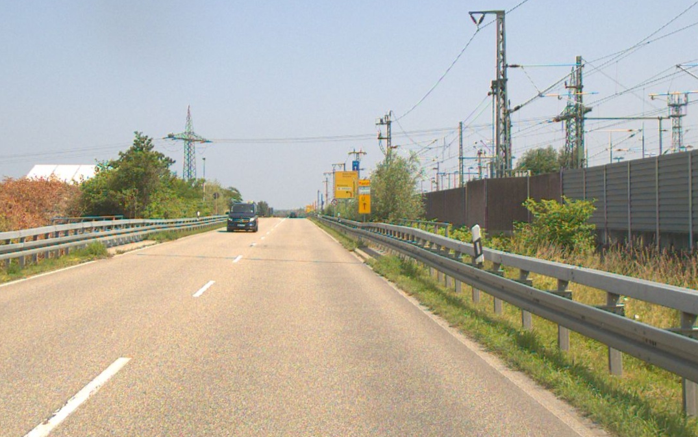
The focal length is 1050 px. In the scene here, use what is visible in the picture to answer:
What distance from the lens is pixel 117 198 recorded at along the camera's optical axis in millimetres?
52021

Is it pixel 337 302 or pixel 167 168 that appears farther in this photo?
pixel 167 168

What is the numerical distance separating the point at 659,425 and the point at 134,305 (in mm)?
11036

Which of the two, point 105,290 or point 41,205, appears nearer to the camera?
point 105,290

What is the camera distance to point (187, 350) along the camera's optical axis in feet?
38.4

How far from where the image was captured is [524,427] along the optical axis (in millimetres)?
7694

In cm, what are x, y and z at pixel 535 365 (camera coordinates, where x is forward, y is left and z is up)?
(1023, -180, -136)

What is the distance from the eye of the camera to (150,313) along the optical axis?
15.6 metres

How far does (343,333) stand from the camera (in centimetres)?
1356

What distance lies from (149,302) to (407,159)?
4956cm

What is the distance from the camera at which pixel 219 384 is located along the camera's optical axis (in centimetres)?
948

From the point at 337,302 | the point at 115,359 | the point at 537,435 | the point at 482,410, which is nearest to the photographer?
the point at 537,435

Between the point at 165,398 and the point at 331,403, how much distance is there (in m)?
1.38

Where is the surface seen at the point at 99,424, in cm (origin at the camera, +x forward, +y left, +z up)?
(762, 182, -143)

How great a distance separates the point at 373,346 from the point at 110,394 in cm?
417

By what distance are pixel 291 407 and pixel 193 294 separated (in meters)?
11.2

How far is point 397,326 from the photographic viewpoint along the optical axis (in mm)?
14396

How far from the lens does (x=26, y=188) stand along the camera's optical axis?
59.1 metres

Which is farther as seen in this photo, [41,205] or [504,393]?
[41,205]

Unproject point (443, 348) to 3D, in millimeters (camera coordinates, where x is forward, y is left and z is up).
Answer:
(12114, -1082, -1422)

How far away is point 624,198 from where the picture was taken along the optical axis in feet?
108

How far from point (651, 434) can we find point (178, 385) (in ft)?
13.7

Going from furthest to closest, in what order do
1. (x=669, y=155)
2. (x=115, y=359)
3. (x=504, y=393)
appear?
(x=669, y=155), (x=115, y=359), (x=504, y=393)
